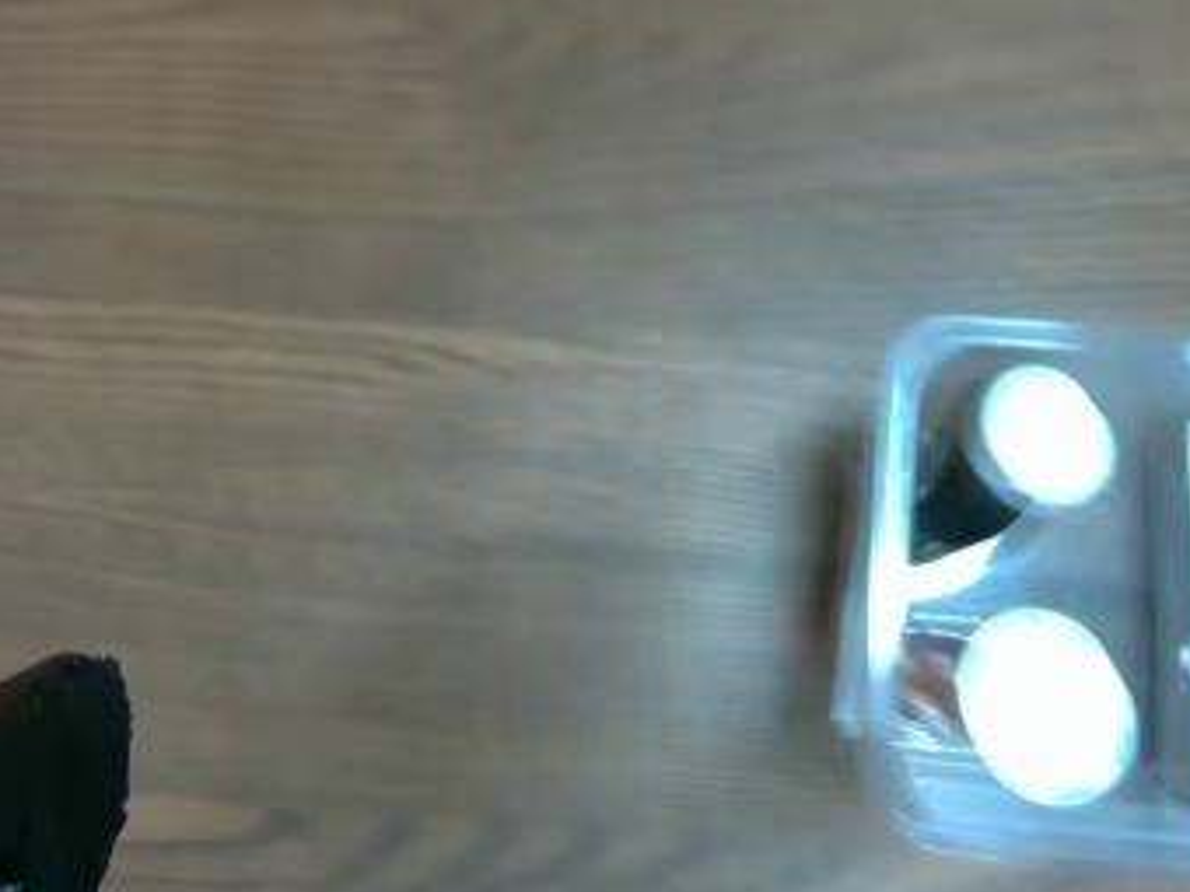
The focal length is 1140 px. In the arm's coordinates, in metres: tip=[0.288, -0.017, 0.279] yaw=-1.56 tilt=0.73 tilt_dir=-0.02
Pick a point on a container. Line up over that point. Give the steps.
Container: pixel (1076, 792)
Going straight down, the gripper lands at: (636, 660)
Gap right in the picture ≈ 0.090 m
Gap up in the picture ≈ -0.024 m
Picture right, in the arm's axes = (cos(yaw), sin(yaw)) = (cos(-1.56), sin(-1.56)) = (0.011, -1.000)
Picture up, in the arm's axes = (-sin(yaw), cos(yaw)) = (1.000, 0.011)
Move = gap right * picture right + gap up * picture up = 0.090 * (0.011, -1.000) + (-0.024) * (1.000, 0.011) = (-0.023, -0.090) m
Goal = tip + move = (0.288, -0.017) + (-0.023, -0.090) = (0.265, -0.107) m
Length of the move = sqrt((-0.023)^2 + (-0.090)^2) = 0.093 m
Lined up already (within 0.02 m)? 0.093 >= 0.02, so no
